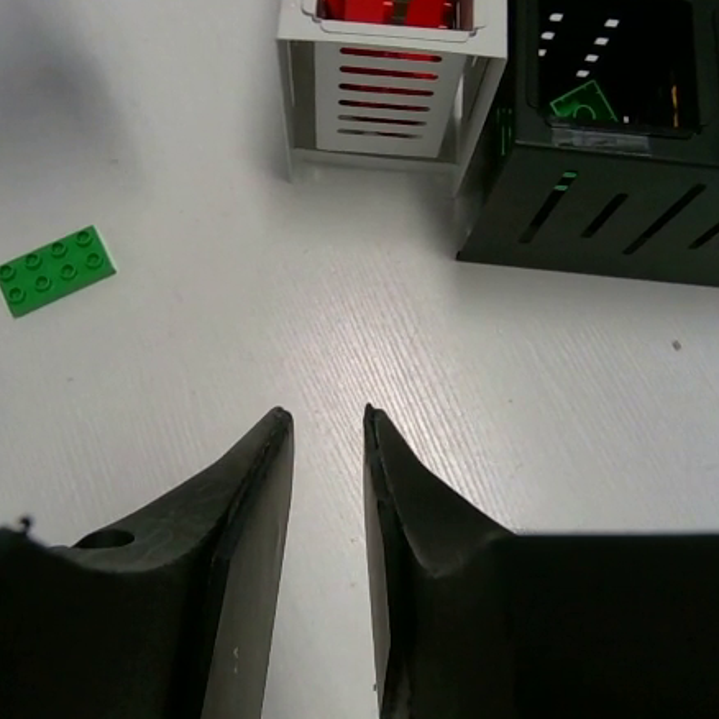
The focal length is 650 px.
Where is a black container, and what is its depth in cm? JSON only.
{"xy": [641, 183], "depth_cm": 30.4}
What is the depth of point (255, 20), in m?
0.450
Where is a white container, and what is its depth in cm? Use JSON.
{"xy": [378, 96], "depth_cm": 34.3}
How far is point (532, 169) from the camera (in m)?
0.300
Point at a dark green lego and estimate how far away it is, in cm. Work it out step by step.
Location: (68, 265)
Opposite edges: (4, 293), (104, 249)
Size in the image = sqrt((104 - 4)^2 + (293 - 249)^2) = 109 px
Physical size ≈ 6.3 cm
Depth = focal length * physical size / size in the image = 650 * 6.3 / 109 = 37.6 cm
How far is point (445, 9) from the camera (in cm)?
35.3
